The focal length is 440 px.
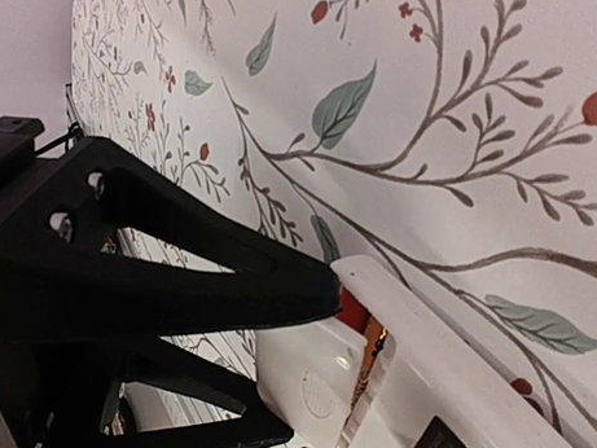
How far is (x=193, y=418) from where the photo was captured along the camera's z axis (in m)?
0.312

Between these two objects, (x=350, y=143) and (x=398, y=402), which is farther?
(x=350, y=143)

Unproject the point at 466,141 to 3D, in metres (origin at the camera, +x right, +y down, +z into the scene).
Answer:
(0.036, -0.018, 0.090)

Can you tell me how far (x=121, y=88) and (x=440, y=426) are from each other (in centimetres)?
31.6

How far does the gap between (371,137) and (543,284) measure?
57mm

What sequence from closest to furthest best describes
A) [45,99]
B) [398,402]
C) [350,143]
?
[398,402], [350,143], [45,99]

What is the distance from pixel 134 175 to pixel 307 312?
5.6 cm

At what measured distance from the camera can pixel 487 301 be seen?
0.303 ft

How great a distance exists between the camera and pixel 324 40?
120mm

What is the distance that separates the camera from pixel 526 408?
77 mm

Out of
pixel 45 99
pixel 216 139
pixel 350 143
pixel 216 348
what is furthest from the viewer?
pixel 45 99

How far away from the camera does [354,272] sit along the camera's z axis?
4.53 inches

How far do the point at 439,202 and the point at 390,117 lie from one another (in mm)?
25

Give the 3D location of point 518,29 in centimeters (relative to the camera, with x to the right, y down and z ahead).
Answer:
(4.3, -3.8, 7.3)

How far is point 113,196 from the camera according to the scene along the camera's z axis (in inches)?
4.24

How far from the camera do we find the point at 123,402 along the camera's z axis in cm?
61.8

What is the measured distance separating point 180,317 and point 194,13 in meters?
0.155

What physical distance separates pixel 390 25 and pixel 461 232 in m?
0.052

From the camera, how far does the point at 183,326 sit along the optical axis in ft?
0.278

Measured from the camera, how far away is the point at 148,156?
0.908 feet

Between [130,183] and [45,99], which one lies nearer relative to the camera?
[130,183]

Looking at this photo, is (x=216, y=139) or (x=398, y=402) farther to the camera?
(x=216, y=139)

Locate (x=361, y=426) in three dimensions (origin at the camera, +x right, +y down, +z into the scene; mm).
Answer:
(18, 54, 109)
